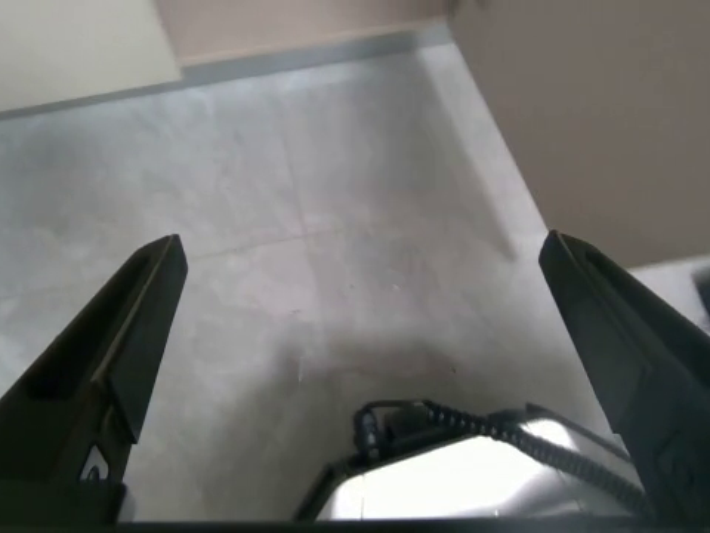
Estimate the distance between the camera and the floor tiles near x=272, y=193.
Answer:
approximately 728 mm
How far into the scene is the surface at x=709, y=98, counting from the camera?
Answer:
approximately 364 mm
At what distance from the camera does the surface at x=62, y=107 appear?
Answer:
approximately 694 mm
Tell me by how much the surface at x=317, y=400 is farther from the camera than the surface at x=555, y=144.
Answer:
approximately 148 mm
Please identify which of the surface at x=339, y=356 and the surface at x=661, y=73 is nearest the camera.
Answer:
the surface at x=661, y=73
